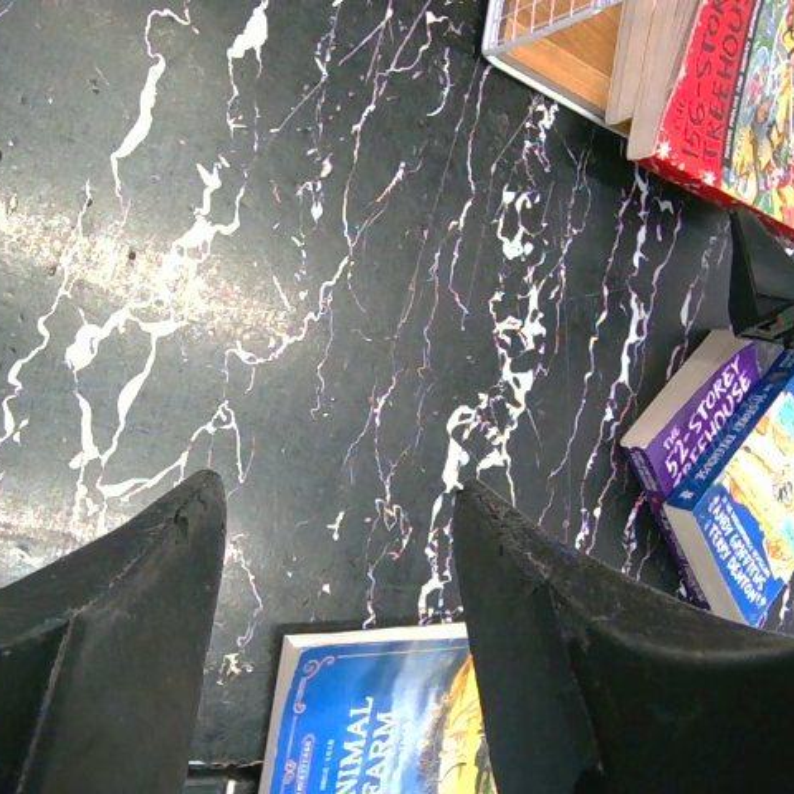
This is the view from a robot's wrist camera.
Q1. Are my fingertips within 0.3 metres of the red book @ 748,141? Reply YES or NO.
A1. NO.

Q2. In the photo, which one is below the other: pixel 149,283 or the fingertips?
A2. The fingertips.

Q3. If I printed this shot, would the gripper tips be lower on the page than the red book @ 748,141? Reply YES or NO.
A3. YES.

